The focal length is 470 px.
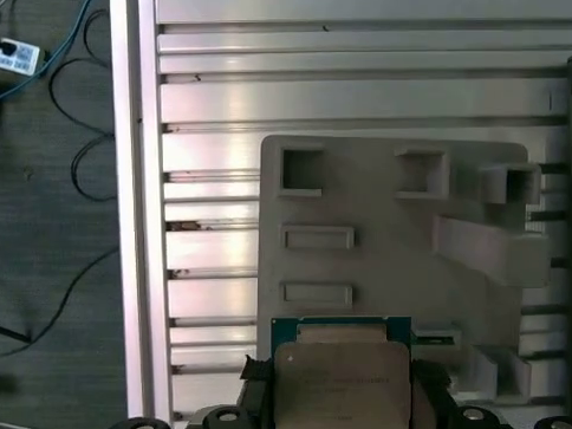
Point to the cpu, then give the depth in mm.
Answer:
[340,397], 147 mm

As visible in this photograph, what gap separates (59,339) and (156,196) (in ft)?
3.386

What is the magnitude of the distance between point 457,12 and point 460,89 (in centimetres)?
6.2

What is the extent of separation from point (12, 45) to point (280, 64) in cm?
106.6

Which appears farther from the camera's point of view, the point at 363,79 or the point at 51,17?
the point at 51,17

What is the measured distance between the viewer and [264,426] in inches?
5.10

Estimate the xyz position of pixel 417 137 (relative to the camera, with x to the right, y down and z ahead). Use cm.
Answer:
(10.8, -6.3, 37.6)

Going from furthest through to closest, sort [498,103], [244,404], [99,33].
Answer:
[99,33] → [498,103] → [244,404]

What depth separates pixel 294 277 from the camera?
37.8 centimetres

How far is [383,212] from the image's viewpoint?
37.3cm

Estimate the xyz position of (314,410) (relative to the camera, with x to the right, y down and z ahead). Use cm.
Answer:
(0.9, 6.1, 14.7)

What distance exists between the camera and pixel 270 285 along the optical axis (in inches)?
14.91

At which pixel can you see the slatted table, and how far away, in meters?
[350, 28], 0.373 meters

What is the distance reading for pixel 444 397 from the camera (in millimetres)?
126

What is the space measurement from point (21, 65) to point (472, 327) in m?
1.208

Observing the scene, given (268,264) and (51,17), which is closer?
(268,264)

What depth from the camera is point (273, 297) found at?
37.8 cm

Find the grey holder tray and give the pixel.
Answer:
(385, 231)

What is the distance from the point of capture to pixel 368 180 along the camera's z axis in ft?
1.219

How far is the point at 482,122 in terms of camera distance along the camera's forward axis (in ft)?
1.226
